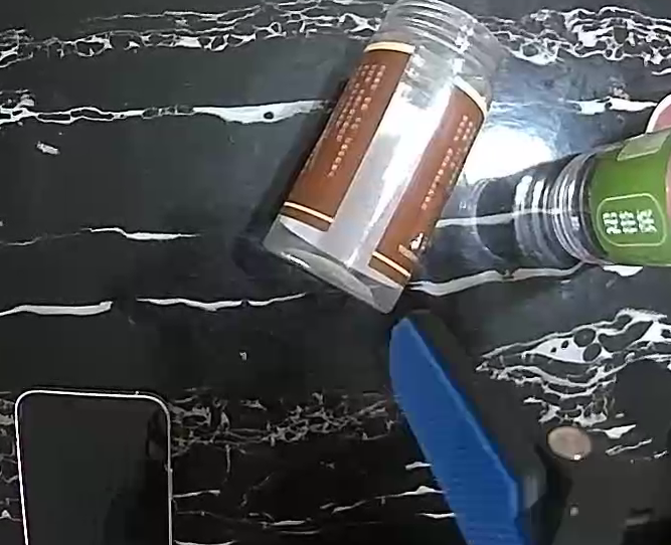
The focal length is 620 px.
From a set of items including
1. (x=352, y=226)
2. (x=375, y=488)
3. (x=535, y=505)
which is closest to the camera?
(x=535, y=505)

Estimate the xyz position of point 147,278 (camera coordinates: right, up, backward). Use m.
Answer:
(-0.086, -0.004, -0.277)

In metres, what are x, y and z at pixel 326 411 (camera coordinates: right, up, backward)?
(-0.002, -0.068, -0.297)

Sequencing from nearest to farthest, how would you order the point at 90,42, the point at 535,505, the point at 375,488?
1. the point at 535,505
2. the point at 90,42
3. the point at 375,488

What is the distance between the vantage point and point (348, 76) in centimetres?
28.9

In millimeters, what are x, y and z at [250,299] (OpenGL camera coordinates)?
(-39, -12, -287)

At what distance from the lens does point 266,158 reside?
284 mm

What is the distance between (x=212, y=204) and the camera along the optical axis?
0.28 m

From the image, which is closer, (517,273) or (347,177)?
(347,177)

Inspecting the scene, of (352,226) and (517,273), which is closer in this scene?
(352,226)

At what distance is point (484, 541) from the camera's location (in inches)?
3.39

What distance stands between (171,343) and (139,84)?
12.3 centimetres

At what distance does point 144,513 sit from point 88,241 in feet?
0.45

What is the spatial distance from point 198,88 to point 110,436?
171 millimetres

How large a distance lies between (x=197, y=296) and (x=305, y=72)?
0.385 feet

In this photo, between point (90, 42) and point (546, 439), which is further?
point (90, 42)

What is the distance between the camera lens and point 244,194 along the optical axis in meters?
0.28

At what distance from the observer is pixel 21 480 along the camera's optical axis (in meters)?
0.27

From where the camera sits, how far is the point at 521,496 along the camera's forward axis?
0.08 meters

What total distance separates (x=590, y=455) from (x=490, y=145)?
240 mm

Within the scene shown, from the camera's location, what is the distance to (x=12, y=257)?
0.865ft

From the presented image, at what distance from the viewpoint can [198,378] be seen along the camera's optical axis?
28.4 cm

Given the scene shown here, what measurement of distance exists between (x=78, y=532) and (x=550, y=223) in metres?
0.28
